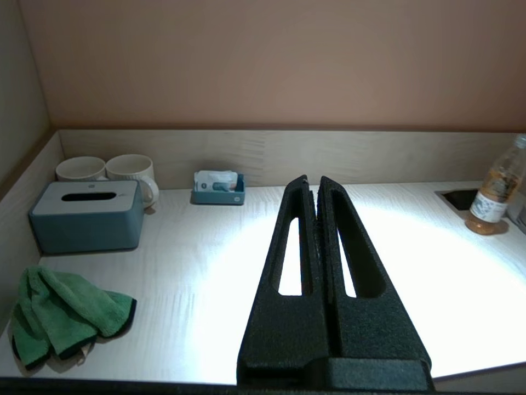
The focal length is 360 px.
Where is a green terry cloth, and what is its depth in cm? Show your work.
Location: (67, 313)
Edges: (13, 313), (113, 336)
Size in pixels = √((113 - 13)² + (336 - 313)²) = 103 px
Actual size ≈ 13.9 cm
Distance = focal length × actual size / size in pixels = 360 × 13.9 / 103 = 48.6 cm
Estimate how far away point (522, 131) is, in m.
1.01
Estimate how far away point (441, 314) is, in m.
0.60
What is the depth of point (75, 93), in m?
0.69
